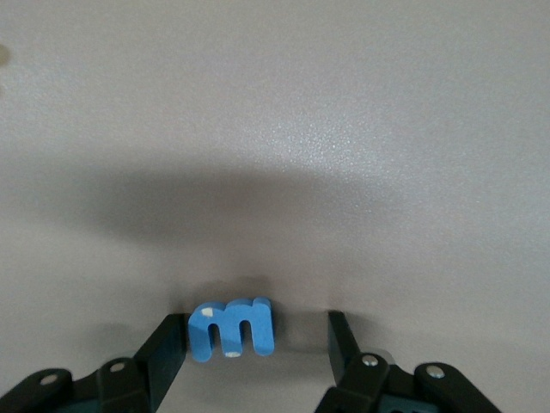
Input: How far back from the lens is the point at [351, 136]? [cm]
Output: approximately 14.1 cm
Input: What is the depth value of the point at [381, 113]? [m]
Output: approximately 0.141 m
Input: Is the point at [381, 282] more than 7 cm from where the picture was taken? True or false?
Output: true
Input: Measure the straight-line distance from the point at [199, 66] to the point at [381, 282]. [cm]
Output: approximately 12.1 cm
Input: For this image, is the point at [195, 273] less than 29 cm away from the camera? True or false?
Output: true
